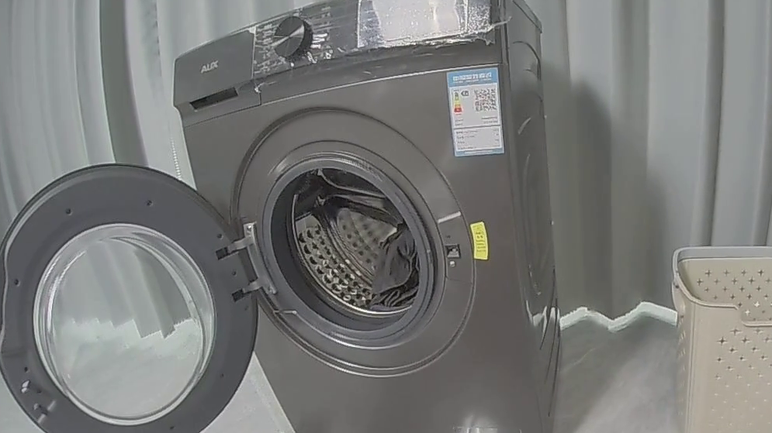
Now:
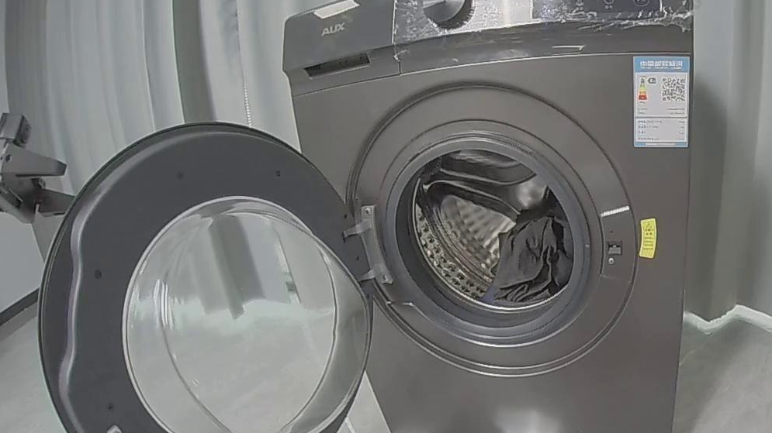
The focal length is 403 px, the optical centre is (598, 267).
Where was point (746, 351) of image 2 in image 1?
[647, 346]
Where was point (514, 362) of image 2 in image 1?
[388, 363]
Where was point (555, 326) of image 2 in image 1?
[414, 327]
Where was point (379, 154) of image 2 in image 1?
[253, 176]
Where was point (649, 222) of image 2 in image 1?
[478, 226]
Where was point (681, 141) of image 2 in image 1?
[497, 147]
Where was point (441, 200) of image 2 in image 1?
[336, 213]
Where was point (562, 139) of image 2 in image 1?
[396, 153]
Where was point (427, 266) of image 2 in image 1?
[310, 277]
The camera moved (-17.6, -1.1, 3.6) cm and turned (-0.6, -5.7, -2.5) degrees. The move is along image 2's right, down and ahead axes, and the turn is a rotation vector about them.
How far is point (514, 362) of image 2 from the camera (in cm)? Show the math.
Same point in image 1: (388, 363)
Lens distortion: too large to triangulate
Estimated depth ≈ 65.5 cm
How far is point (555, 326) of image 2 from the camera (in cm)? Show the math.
Same point in image 1: (414, 327)
Lens distortion: too large to triangulate
Estimated depth ≈ 62.0 cm
